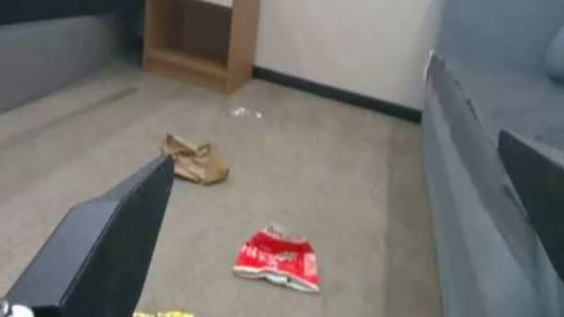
In this photo, of the brown bag and the red packet at [279, 256], the more distant one is the brown bag.
From one end to the other, the red packet at [279, 256] is roughly 15.3 cm.
